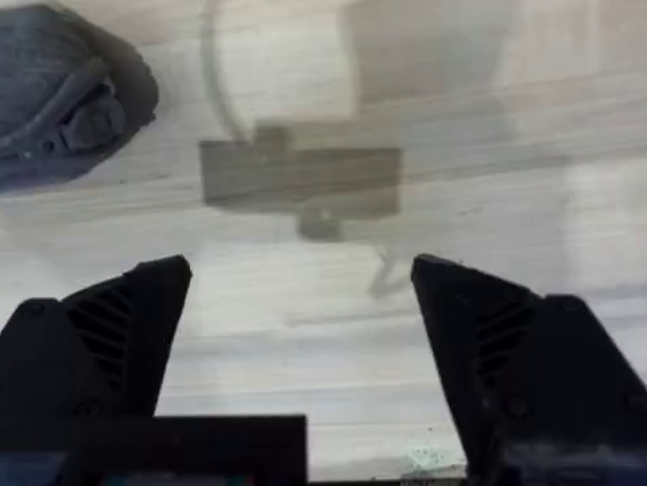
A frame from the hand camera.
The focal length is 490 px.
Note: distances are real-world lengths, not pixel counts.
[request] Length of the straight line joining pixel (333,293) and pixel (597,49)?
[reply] Roughly 186 mm.
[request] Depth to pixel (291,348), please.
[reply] I'd estimate 329 mm.
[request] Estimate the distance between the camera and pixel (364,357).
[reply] The depth is 328 mm.
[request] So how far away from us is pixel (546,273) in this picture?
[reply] About 291 mm.
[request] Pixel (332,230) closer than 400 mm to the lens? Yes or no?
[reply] Yes.
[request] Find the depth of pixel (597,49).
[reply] The camera is 234 mm from pixel (597,49).
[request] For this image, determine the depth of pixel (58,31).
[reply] I'd say 215 mm.
